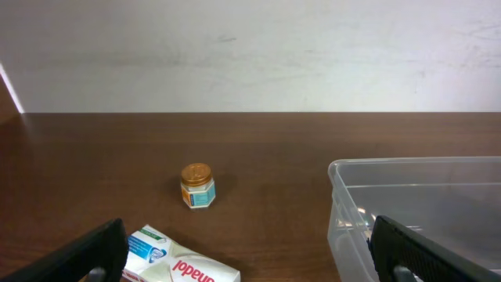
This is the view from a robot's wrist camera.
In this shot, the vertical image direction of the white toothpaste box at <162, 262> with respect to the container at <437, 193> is down.
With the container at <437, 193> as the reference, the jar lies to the left in the picture.
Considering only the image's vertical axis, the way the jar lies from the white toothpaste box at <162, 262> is up.
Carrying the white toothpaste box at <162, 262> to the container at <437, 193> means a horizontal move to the right in the frame.
